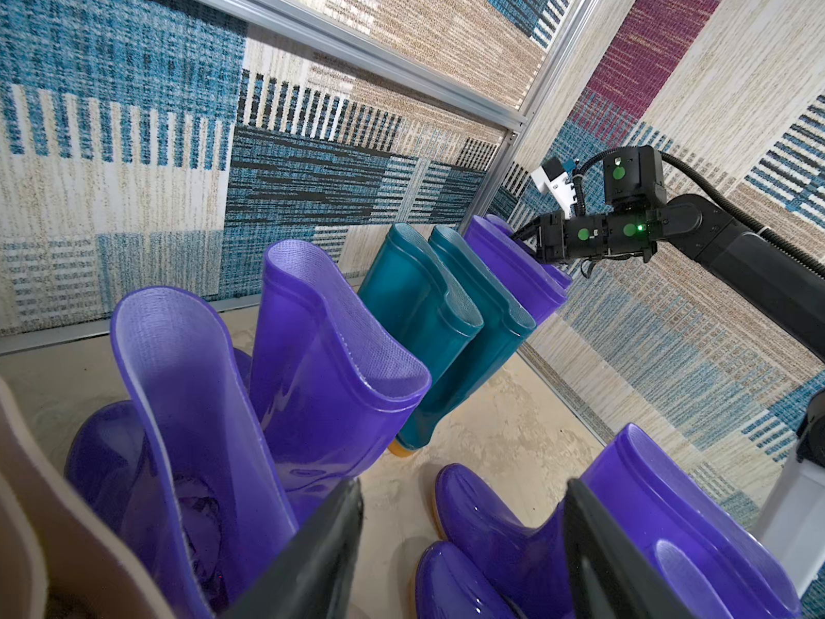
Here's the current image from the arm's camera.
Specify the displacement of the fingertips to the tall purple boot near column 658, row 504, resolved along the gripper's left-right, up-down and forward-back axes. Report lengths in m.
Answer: Right by 0.166 m, down by 0.192 m and forward by 0.128 m.
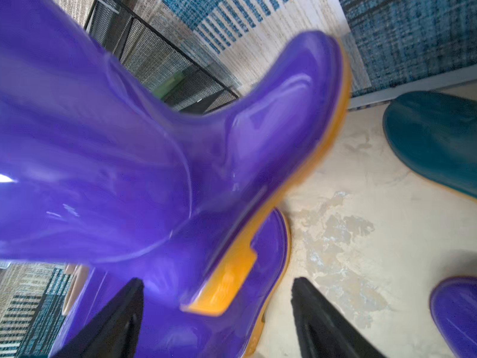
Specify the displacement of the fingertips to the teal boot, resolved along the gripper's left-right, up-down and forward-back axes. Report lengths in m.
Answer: Right by 0.230 m, up by 0.034 m and forward by 0.139 m.
